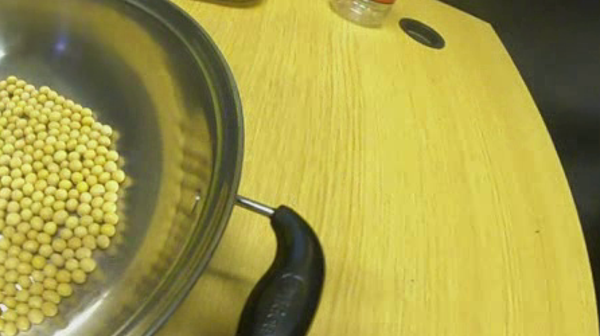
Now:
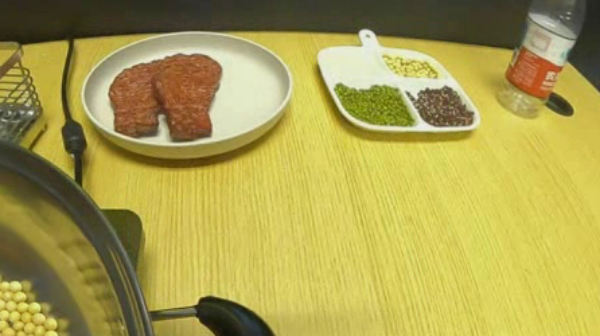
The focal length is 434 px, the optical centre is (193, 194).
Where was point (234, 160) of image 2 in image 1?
out of view
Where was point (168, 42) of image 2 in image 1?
out of view
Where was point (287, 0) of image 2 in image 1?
out of view
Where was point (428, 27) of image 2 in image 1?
out of view
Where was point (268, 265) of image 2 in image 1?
out of view
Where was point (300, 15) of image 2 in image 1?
out of view
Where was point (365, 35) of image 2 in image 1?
out of view
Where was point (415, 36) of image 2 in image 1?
out of view
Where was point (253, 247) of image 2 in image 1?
out of view
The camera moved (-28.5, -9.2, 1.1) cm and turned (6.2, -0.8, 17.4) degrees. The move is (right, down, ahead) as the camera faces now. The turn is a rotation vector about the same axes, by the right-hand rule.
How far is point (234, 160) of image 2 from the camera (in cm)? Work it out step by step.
In image 1: out of view, so can't triangulate
Depth by eye ≈ 37.3 cm
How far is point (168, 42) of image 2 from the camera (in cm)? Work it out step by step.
In image 1: out of view, so can't triangulate
Depth by eye ≈ 47.1 cm
